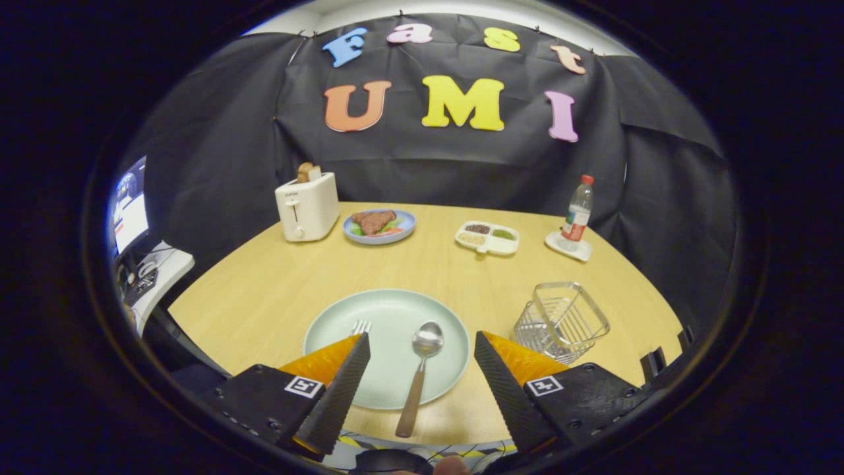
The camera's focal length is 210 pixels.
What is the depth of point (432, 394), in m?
0.166
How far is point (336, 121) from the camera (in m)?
0.734
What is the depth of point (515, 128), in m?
0.721
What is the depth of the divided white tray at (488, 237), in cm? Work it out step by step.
Physical span ~ 16.0 cm
Edges: (456, 232), (518, 244)
Span in pixels = sqrt((518 - 456)**2 + (244 - 232)**2) = 63 px
Depth = focal length * physical span / span in pixels = 210 * 16.0 / 63 = 53.3 cm
